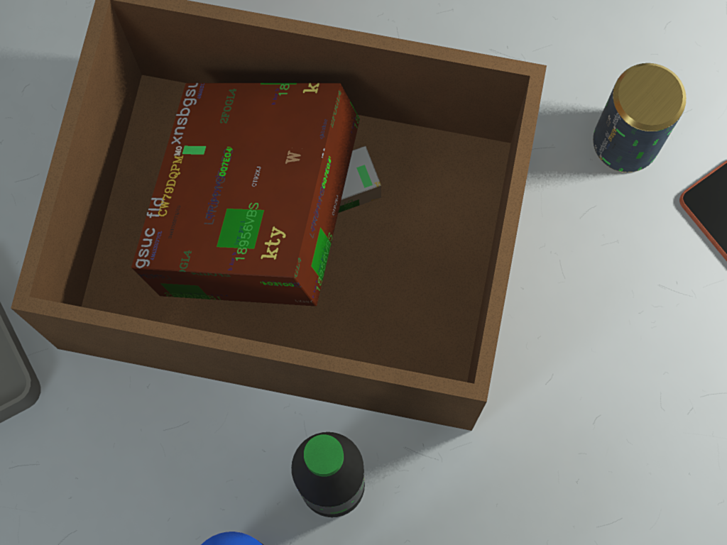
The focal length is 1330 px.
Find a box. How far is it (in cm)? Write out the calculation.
Position in the image: (248, 193)
Endpoints: (220, 299), (270, 83)
Size in pixels = sqrt((270 - 220)^2 + (299 - 83)^2) = 222 px
True size: about 20.5 cm
Distance = focal length * true size / size in pixels = 1330 * 20.5 / 222 = 122.8 cm
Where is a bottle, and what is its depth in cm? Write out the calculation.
Position in the image: (329, 474)
Endpoints: (292, 474), (363, 474)
Size in pixels = 363 - 292 = 71 px
True size: about 5.9 cm
Distance = focal length * true size / size in pixels = 1330 * 5.9 / 71 = 110.5 cm
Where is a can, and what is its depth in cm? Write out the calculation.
Position in the image: (639, 117)
Endpoints: (607, 101), (669, 133)
Size in pixels = sqrt((669 - 607)^2 + (133 - 101)^2) = 70 px
True size: about 6.3 cm
Distance = focal length * true size / size in pixels = 1330 * 6.3 / 70 = 119.7 cm
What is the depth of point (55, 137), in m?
1.320
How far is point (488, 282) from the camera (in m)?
1.189
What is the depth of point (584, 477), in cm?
123.1
